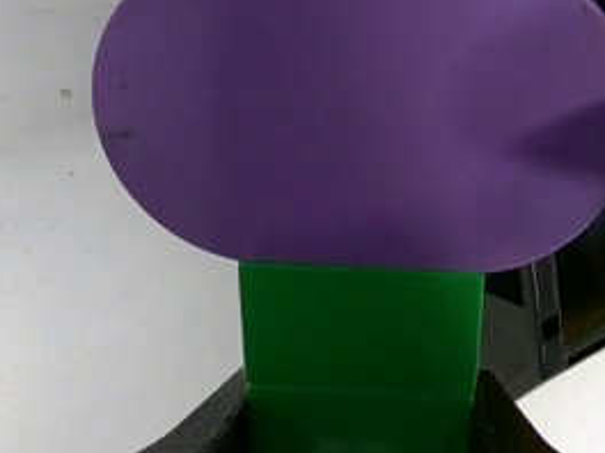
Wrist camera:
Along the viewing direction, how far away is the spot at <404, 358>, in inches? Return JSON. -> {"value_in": 4.7}
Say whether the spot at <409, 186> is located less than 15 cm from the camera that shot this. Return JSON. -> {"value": true}
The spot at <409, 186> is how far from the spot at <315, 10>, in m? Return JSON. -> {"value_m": 0.022}
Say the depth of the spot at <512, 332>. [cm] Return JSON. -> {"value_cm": 26.9}
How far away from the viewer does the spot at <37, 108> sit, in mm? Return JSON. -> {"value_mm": 258}
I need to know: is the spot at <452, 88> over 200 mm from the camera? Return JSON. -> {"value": false}
